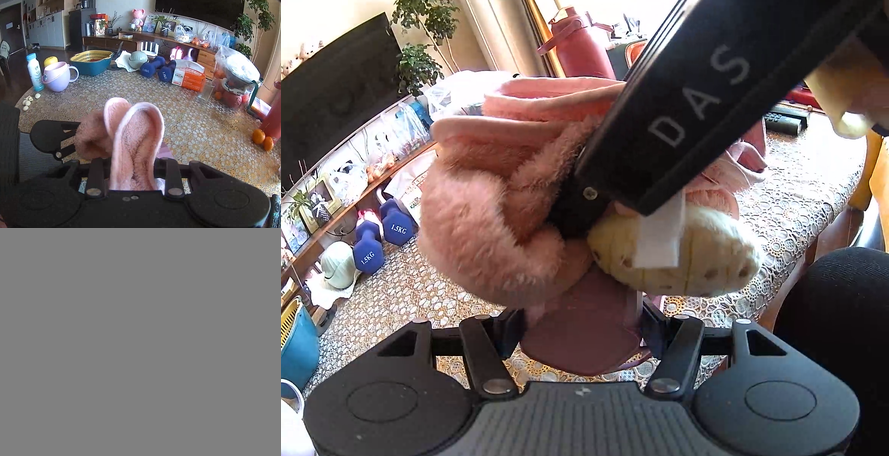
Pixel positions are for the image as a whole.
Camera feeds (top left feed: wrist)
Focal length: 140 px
the spot at (x=39, y=91) to the tabletop located at (x=193, y=123) straight line (cm)	57.3
the spot at (x=43, y=87) to the spot at (x=107, y=9) straight line (cm)	228.5
the spot at (x=124, y=168) to the spot at (x=116, y=53) straight line (cm)	57.9
the spot at (x=210, y=114) to the spot at (x=210, y=137) straight line (cm)	11.0
farthest of the tabletop located at (x=193, y=123) and the spot at (x=39, y=91)	spot at (x=39, y=91)
the spot at (x=210, y=137) z-depth (cm)	34.3
